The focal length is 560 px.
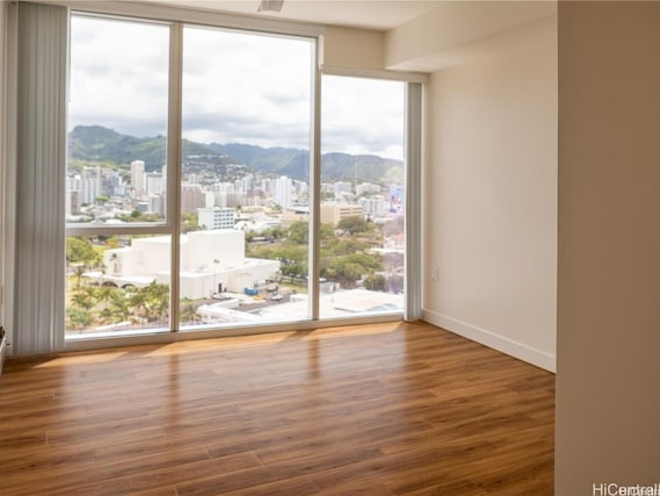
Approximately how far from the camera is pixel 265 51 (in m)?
4.92

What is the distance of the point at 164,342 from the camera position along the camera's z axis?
15.0ft

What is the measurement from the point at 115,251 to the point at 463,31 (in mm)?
3180

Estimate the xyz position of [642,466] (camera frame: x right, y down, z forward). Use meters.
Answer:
(0.65, 0.45, 1.18)

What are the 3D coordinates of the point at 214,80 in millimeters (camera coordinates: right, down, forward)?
(-990, -1425, 4759)

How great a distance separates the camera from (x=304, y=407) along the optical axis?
3.20 metres

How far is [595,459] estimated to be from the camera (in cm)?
130

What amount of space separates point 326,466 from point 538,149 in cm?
279

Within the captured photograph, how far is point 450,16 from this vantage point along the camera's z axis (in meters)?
4.30

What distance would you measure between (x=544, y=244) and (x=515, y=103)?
111 centimetres

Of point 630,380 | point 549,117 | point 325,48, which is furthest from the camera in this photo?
point 325,48

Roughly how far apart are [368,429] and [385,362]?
121 centimetres

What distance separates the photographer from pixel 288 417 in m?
3.05

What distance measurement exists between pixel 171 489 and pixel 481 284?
323 centimetres

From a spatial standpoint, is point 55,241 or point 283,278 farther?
point 283,278

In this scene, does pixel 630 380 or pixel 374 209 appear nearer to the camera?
pixel 630 380

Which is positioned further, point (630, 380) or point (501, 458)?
point (501, 458)

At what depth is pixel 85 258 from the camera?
4377 millimetres

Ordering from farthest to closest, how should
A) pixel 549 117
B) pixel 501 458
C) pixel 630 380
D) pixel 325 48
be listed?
pixel 325 48, pixel 549 117, pixel 501 458, pixel 630 380

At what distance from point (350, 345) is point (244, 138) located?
2.01 m

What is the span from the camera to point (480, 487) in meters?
2.33

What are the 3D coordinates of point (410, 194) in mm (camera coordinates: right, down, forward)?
(774, -516, 5446)

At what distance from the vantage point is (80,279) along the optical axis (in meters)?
4.38
